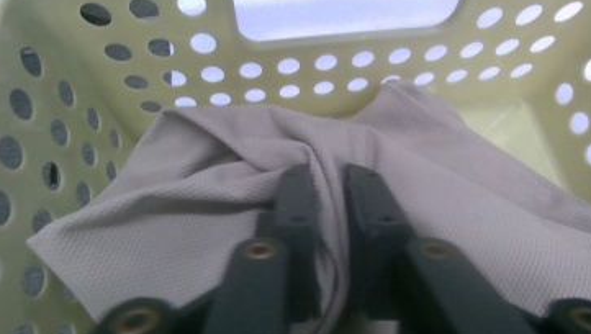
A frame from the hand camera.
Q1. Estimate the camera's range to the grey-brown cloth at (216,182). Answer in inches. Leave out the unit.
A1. 4.1

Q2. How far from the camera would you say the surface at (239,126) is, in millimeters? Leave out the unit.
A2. 123

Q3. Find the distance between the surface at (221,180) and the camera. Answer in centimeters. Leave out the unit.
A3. 10.7

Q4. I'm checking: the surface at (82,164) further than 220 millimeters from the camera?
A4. Nope

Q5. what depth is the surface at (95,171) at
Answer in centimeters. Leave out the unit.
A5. 12.6

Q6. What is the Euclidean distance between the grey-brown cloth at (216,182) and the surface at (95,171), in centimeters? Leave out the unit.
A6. 5.3

